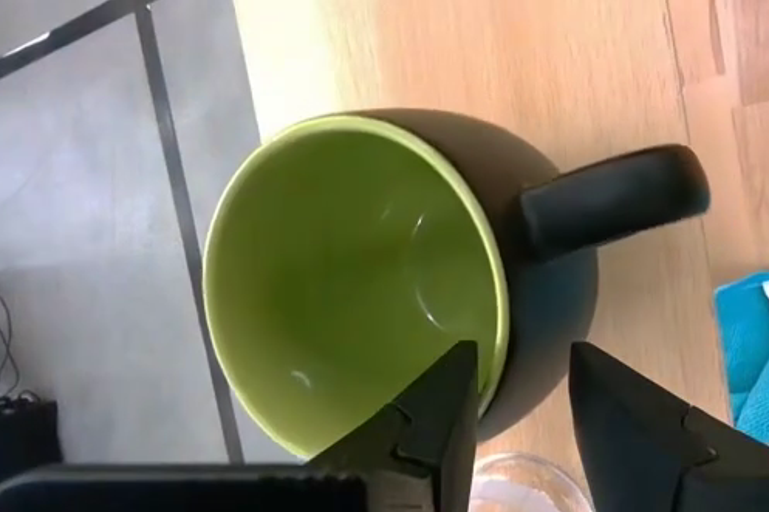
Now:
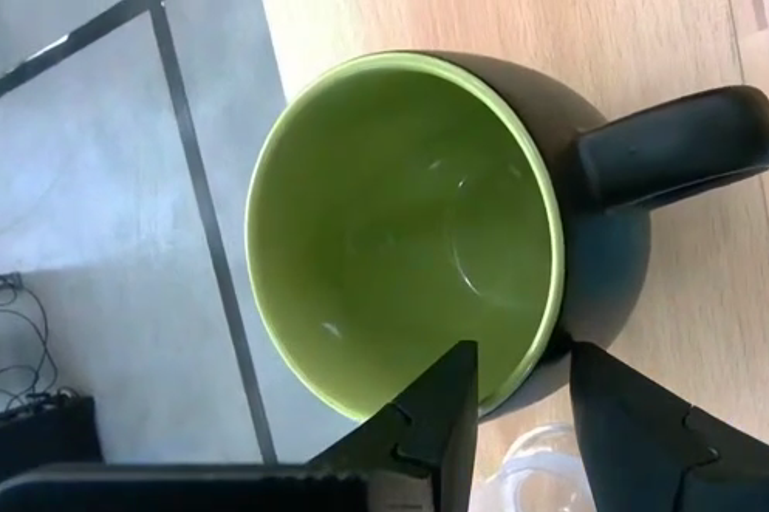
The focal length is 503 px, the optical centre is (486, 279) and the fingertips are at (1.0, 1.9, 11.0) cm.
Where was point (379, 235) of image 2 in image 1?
[339, 274]
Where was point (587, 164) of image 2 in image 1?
[529, 217]
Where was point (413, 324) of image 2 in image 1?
[374, 356]
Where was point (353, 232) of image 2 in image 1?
[313, 273]
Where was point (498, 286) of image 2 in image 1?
[458, 321]
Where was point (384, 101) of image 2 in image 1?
[341, 156]
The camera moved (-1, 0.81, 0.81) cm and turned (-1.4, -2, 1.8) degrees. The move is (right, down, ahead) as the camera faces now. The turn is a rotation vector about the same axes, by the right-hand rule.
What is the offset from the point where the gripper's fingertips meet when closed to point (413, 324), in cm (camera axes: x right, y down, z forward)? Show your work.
In image 1: (374, 356)
Lens distortion: small
With the camera's turn undone = (374, 356) rotated by (1.4, 2, -1.8) degrees = (395, 346)
Parallax in y = 346 − 324 = 22 px
Pixels from centre = 346 − 279 = 67 px
Depth = (focal length × move down − pixels from centre × move ahead) ÷ parallax = (503 × 0.81 − 67 × 0.81) ÷ 22 = (407.43 − 54.27) ÷ 22 = 353.16 ÷ 22 = 16.1 cm
Right of the camera = (x − centre x) × depth ÷ focal length = (413 − 486) × 16.1 ÷ 503 = -2.3 cm
Down from the camera = (y − centre y) × depth ÷ focal length = (324 − 279) × 16.1 ÷ 503 = 1.4 cm
From the fingertips = (right, down, depth) − fingertips = (-2.3, 1.4, 16.1) − (1.0, 1.9, 11.0) = (-3.3, -0.5, 5.1) cm
Would the fingertips close on that exact spot? no
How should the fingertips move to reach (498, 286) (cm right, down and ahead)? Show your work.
In image 1: (458, 321)
Lens distortion: small
With the camera's turn undone = (458, 321) rotated by (1.4, 2, -1.8) degrees = (477, 309)
Parallax in y = 309 − 286 = 23 px
Pixels from centre = 309 − 279 = 30 px
Depth = (focal length × move down − pixels from centre × move ahead) ÷ parallax = (503 × 0.81 − 30 × 0.81) ÷ 23 = (407.43 − 24.3) ÷ 23 = 383.13 ÷ 23 = 16.7 cm
Right of the camera = (x − centre x) × depth ÷ focal length = (498 − 486) × 16.7 ÷ 503 = 0.4 cm
Down from the camera = (y − centre y) × depth ÷ focal length = (286 − 279) × 16.7 ÷ 503 = 0.2 cm
From the fingertips = (right, down, depth) − fingertips = (0.4, 0.2, 16.7) − (1.0, 1.9, 11.0) = (-0.6, -1.7, 5.7) cm
Would the fingertips close on that exact spot? no
